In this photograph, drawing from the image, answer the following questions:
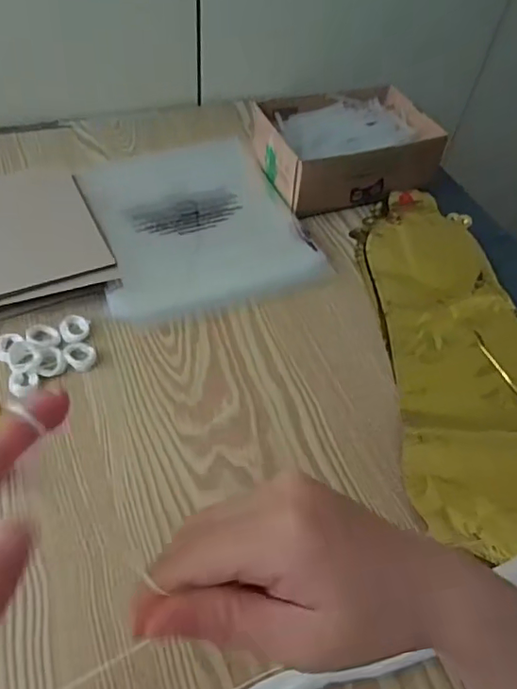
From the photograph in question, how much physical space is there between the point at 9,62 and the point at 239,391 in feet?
1.74

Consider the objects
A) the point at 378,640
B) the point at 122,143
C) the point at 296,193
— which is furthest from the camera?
the point at 122,143

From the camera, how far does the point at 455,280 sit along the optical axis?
1.763ft

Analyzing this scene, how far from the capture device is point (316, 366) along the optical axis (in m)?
0.47

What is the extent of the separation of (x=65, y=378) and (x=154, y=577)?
0.956ft

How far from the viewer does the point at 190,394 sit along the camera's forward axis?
1.453 ft

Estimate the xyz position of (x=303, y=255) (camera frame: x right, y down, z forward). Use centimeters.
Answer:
(4.5, -8.9, 53.9)

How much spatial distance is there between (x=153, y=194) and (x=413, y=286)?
289 millimetres

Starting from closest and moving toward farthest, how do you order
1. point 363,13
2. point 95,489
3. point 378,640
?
point 378,640 → point 95,489 → point 363,13

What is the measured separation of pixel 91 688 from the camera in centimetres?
31.2

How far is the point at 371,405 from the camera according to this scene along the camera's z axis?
0.45m

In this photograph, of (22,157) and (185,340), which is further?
(22,157)

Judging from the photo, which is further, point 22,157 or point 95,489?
point 22,157

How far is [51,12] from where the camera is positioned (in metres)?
0.66

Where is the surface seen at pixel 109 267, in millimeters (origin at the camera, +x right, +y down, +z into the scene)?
(-139, -72, 507)

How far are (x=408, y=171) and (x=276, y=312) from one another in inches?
9.65

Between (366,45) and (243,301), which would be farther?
(366,45)

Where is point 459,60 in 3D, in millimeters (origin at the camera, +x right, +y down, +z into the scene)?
(328, -461, 880)

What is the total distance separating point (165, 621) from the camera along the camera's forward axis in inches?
6.97

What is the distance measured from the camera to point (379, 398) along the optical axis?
0.45m

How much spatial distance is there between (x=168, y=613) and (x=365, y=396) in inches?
11.85

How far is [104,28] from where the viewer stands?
69.6 cm

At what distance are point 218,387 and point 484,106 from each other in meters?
0.78
